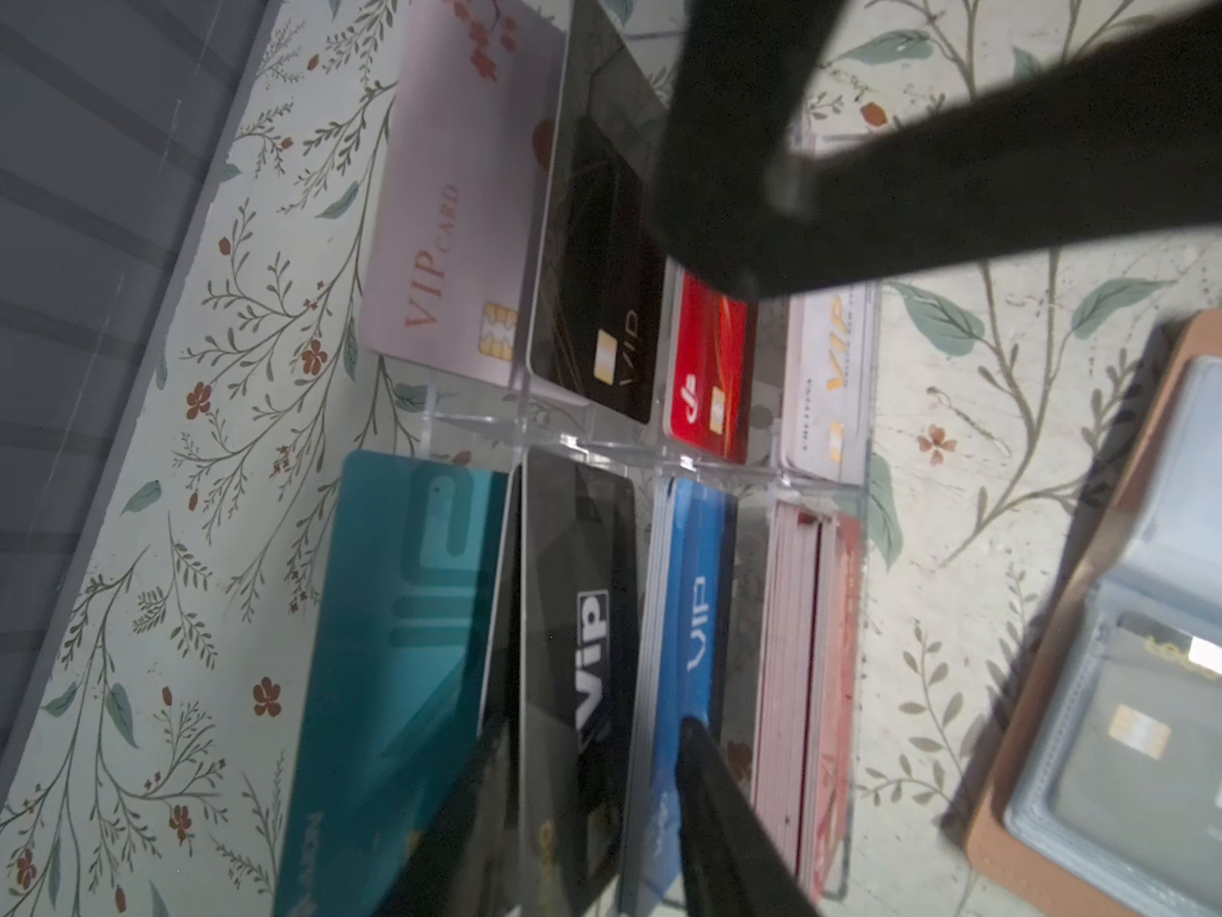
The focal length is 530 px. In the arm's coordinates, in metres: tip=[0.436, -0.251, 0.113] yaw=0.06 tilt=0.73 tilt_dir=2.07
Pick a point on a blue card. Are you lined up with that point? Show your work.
Blue card: pixel (418, 520)
Where the gripper would land if it went straight down: (619, 718)
Gap right in the picture ~ -0.036 m
Gap up in the picture ~ 0.039 m
Picture right, in the arm's axes = (cos(yaw), sin(yaw)) = (cos(0.06), sin(0.06)) = (0.998, 0.060)
Picture up, in the arm's axes = (-sin(yaw), cos(yaw)) = (-0.060, 0.998)
Move = gap right * picture right + gap up * picture up = -0.036 * (0.998, 0.060) + 0.039 * (-0.060, 0.998) = (-0.038, 0.037) m
Goal = tip + move = (0.436, -0.251) + (-0.038, 0.037) = (0.398, -0.214) m
Length of the move = sqrt((-0.038)**2 + 0.037**2) = 0.053 m
Lined up (within 0.02 m)? 0.053 >= 0.02, so no
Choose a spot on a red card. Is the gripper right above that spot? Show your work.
Red card: pixel (716, 321)
Where the gripper would land if it went straight down: (619, 718)
Gap right in the picture ~ 0.022 m
Gap up in the picture ~ 0.088 m
Picture right, in the arm's axes = (cos(yaw), sin(yaw)) = (cos(0.06), sin(0.06)) = (0.998, 0.060)
Picture up, in the arm's axes = (-sin(yaw), cos(yaw)) = (-0.060, 0.998)
Move = gap right * picture right + gap up * picture up = 0.022 * (0.998, 0.060) + 0.088 * (-0.060, 0.998) = (0.017, 0.089) m
Goal = tip + move = (0.436, -0.251) + (0.017, 0.089) = (0.453, -0.162) m
Length of the move = sqrt(0.017**2 + 0.089**2) = 0.091 m
Lined up (within 0.02 m)? 0.091 >= 0.02, so no
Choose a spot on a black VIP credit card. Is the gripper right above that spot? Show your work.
Black VIP credit card: pixel (580, 621)
Where the gripper would land if it went straight down: (619, 718)
Gap right in the picture ~ -0.007 m
Gap up in the picture ~ 0.019 m
Picture right, in the arm's axes = (cos(yaw), sin(yaw)) = (cos(0.06), sin(0.06)) = (0.998, 0.060)
Picture up, in the arm's axes = (-sin(yaw), cos(yaw)) = (-0.060, 0.998)
Move = gap right * picture right + gap up * picture up = -0.007 * (0.998, 0.060) + 0.019 * (-0.060, 0.998) = (-0.008, 0.019) m
Goal = tip + move = (0.436, -0.251) + (-0.008, 0.019) = (0.428, -0.232) m
Length of the move = sqrt((-0.008)**2 + 0.019**2) = 0.021 m
Lined up (within 0.02 m)? 0.021 >= 0.02, so no
